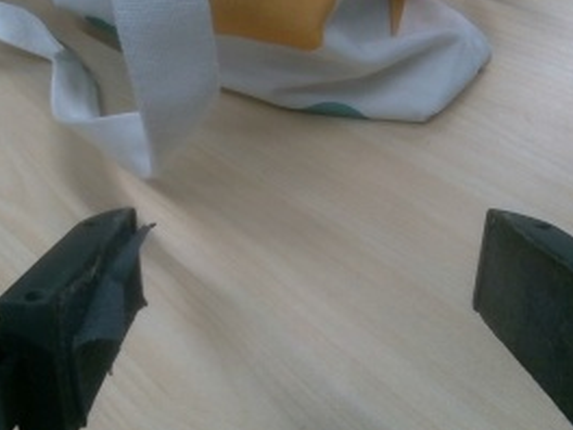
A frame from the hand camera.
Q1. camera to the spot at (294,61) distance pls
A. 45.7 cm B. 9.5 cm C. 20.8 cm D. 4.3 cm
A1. C

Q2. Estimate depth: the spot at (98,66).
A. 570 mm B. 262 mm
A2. B

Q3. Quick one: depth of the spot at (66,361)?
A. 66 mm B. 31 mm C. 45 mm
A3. A

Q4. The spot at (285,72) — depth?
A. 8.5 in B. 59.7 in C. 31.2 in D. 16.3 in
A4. A

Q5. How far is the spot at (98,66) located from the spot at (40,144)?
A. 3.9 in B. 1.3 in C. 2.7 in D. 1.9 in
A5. C

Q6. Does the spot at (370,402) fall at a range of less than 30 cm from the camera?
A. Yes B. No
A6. A

